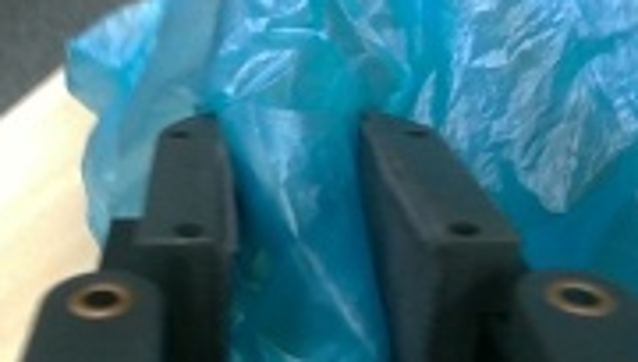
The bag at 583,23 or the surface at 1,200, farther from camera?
The surface at 1,200 is the farther one.
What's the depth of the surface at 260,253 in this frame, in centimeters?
It's roughly 10.4 centimeters from the lens.
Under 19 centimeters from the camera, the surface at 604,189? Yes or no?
yes
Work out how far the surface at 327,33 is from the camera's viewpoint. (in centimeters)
It's about 11.5 centimeters away.
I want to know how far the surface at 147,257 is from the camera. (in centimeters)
It's about 7.6 centimeters away.
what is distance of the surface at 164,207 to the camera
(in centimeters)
Close to 8.2 centimeters.
